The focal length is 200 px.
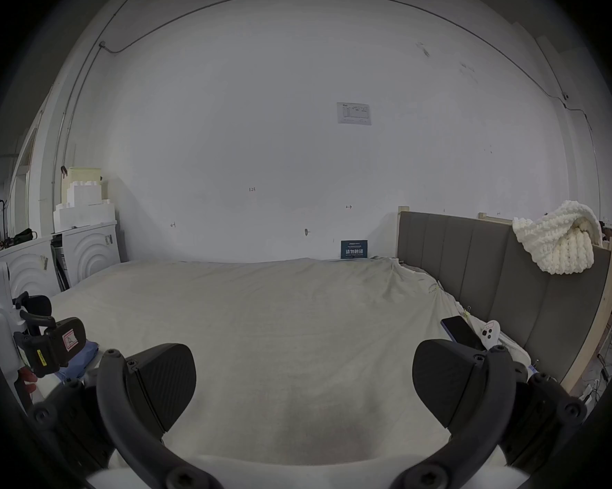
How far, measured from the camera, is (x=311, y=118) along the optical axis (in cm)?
109.0

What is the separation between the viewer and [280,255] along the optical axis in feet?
4.141

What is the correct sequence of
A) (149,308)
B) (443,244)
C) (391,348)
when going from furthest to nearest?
(443,244)
(149,308)
(391,348)

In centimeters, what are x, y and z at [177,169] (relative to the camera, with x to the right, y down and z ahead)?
(-92.5, -54.3, 115.3)

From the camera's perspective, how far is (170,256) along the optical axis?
4.185 ft

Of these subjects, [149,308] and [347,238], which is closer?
[149,308]

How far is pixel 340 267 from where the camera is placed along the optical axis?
1.031 m

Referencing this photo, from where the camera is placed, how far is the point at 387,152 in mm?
1125

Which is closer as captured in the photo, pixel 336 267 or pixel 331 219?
pixel 336 267

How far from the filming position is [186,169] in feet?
3.788

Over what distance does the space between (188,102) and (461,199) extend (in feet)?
7.173

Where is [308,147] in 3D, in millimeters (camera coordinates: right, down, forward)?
(15, -607, 1131)

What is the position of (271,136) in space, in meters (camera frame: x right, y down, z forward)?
(-0.218, -0.691, 1.117)

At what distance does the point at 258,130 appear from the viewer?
1.107 meters

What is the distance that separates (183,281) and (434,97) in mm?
2073

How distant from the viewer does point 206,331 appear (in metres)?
0.485

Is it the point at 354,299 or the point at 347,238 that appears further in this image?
the point at 347,238

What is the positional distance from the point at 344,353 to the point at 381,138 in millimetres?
1251

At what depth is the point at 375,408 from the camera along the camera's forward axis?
25.6 cm

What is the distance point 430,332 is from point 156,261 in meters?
1.591

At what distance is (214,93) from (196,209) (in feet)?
2.843

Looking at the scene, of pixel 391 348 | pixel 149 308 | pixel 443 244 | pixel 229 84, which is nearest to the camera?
pixel 391 348

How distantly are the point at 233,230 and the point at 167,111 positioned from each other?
45.10 inches
